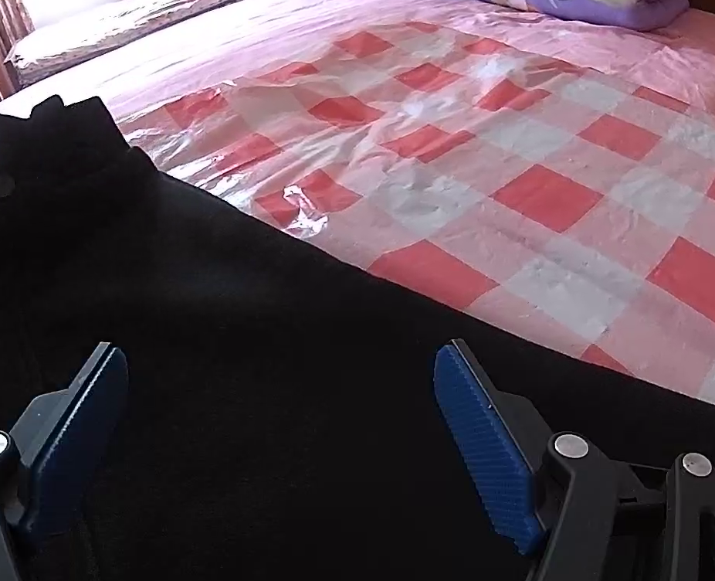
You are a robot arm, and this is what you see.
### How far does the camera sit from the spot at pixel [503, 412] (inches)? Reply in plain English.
Seen from the camera, the spot at pixel [503, 412] lies at a depth of 3.7in.

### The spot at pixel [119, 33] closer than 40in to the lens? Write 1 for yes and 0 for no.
0

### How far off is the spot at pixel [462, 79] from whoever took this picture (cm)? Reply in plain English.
In camera coordinates, the spot at pixel [462, 79] has a depth of 44.4cm.

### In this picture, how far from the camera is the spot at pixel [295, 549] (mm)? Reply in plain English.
From the viewpoint of this photo, the spot at pixel [295, 549] is 148mm away.

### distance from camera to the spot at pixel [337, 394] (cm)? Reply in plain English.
The spot at pixel [337, 394] appears at a camera distance of 19.2cm.

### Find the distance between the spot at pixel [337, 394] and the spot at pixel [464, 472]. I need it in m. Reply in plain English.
The spot at pixel [337, 394] and the spot at pixel [464, 472] sit about 0.062m from each other.

